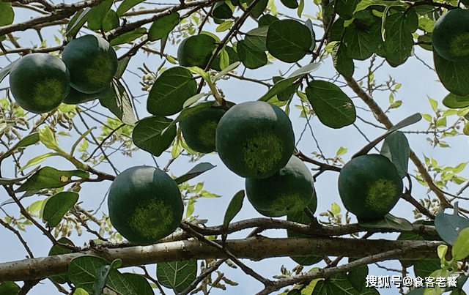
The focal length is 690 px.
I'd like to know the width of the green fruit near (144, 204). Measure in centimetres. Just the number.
7.9
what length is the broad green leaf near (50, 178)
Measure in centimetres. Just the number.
8.6
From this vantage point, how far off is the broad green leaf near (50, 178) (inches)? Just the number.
31.5
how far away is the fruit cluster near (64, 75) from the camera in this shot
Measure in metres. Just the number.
0.794
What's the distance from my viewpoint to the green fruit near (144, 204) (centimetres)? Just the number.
72.2
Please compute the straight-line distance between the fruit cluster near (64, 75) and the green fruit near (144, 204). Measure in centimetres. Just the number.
19.1
